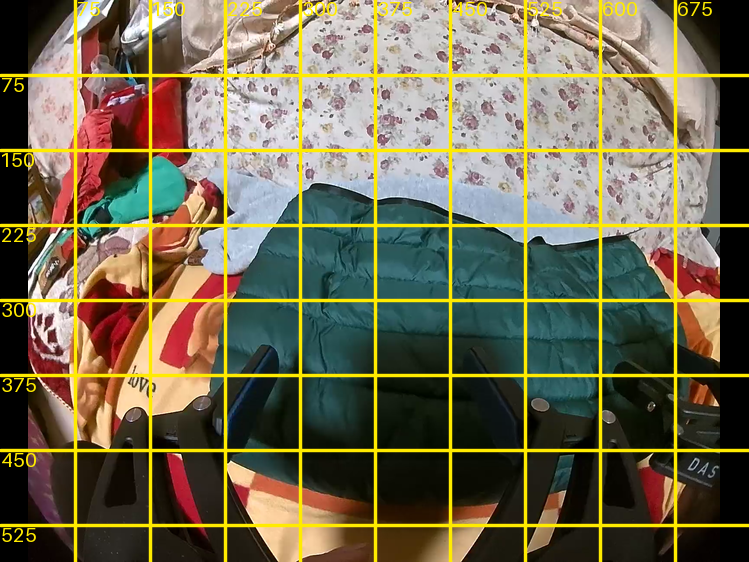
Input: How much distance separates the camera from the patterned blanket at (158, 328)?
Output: 25.4 centimeters
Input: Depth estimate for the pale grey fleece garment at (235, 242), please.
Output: 37.2 centimeters
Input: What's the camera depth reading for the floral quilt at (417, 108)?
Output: 39.7 centimeters
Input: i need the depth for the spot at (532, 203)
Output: 38.1 centimeters
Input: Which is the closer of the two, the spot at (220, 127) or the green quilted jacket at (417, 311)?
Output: the green quilted jacket at (417, 311)
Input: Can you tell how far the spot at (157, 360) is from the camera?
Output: 22.0 centimeters
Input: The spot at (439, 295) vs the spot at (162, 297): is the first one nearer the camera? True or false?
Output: true
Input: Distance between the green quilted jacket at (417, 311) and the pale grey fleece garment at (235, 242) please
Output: 32.6 centimeters
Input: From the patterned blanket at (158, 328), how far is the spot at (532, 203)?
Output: 58.7 centimeters
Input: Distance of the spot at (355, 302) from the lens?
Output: 17.2 centimeters
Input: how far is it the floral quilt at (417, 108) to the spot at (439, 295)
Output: 39.4 centimeters
